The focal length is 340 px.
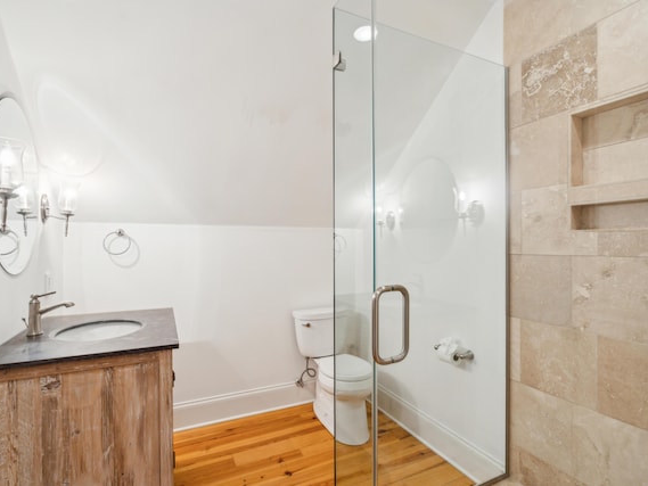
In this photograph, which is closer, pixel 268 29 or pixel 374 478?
pixel 374 478

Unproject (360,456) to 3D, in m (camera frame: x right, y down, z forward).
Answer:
(0.15, 0.87, 1.38)

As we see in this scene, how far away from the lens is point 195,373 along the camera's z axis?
2.34 m

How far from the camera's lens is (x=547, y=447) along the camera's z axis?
4.83 ft

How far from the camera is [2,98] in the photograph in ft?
4.49

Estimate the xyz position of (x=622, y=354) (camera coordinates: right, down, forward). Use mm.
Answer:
(1059, 396, 1209)

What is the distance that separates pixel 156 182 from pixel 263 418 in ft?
5.86

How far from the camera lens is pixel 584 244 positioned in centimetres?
131

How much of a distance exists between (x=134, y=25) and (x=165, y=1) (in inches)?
7.3

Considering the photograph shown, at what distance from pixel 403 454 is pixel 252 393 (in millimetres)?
1390

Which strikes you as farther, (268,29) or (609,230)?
(268,29)

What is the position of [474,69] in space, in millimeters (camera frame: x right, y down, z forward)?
(707, -815, 1595)

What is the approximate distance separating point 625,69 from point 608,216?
20.0 inches

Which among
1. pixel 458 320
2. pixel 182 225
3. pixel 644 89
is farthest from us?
pixel 182 225

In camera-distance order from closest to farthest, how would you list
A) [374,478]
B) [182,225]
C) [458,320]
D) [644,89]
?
[644,89] < [374,478] < [458,320] < [182,225]

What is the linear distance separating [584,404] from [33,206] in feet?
8.45

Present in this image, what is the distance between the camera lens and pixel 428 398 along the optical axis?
155 cm

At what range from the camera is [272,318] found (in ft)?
8.53

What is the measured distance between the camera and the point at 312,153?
2.29 meters

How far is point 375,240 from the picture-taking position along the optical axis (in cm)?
128

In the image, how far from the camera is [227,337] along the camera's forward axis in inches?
96.6

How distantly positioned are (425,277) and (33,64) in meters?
2.05

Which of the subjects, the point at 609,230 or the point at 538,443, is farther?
the point at 538,443
